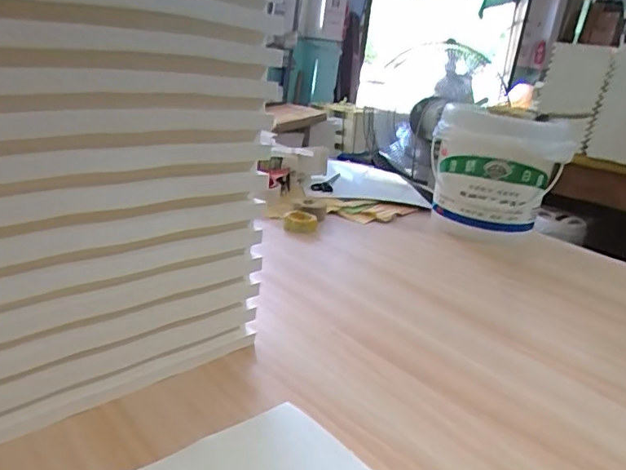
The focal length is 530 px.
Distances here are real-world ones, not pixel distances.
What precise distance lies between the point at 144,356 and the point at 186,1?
346mm

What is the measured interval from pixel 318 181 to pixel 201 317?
29.07 inches

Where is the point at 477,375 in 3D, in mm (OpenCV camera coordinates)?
(196, 167, 644)

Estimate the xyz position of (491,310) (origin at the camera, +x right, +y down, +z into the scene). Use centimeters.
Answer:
(26.8, 11.3, 81.1)

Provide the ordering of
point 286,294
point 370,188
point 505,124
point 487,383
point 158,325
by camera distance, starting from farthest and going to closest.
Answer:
point 370,188 > point 505,124 > point 286,294 > point 487,383 > point 158,325

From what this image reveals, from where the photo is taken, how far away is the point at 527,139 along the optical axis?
0.996 meters

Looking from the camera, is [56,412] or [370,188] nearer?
[56,412]

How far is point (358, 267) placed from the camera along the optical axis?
902 millimetres

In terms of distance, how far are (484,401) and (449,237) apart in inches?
21.29

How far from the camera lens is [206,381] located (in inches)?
22.13

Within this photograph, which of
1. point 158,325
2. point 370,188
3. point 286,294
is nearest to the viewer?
point 158,325

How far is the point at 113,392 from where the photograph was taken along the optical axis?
517 mm

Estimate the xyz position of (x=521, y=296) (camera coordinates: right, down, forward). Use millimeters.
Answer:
(337, 99, 874)

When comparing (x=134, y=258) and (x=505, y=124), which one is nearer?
(x=134, y=258)

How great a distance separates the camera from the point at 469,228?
1.098 metres

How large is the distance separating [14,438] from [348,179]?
3.614 ft

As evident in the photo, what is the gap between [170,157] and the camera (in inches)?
19.52

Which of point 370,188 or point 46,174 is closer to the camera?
point 46,174

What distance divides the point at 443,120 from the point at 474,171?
12.7cm

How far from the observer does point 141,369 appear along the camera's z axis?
1.760ft

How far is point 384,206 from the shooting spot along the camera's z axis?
1.189 meters

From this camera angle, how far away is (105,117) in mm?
436

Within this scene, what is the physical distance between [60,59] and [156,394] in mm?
327
